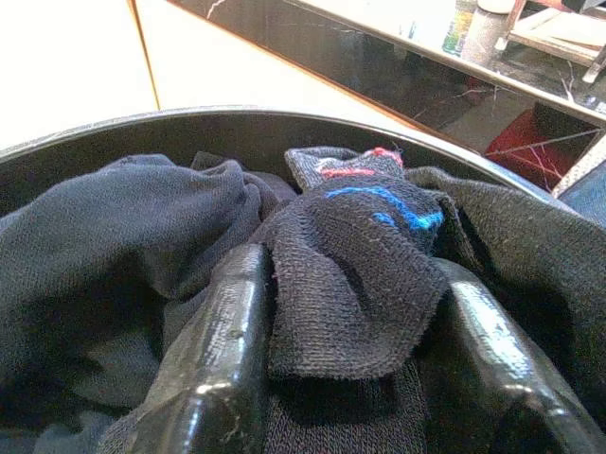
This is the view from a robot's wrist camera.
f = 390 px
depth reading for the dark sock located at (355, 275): 3 inches
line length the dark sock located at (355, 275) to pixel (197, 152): 6 inches
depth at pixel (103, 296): 4 inches
